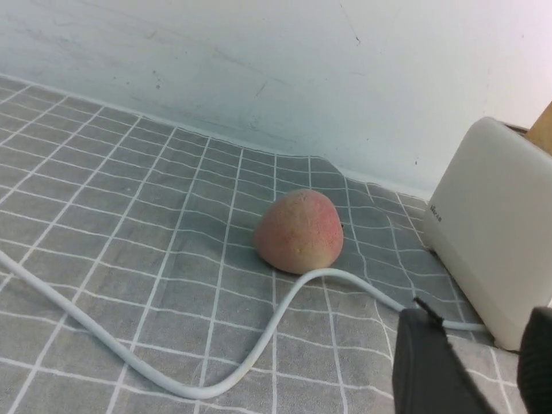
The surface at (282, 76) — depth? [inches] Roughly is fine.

Estimated at 27 inches.

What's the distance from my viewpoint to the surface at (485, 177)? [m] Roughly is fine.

The camera is 0.51 meters from the surface at (485, 177).

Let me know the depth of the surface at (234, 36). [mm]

Roughly 667 millimeters.

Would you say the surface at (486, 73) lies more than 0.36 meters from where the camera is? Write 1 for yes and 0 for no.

1

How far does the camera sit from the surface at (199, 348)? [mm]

It's roughly 340 millimeters from the lens.

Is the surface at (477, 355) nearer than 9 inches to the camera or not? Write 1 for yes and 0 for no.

0

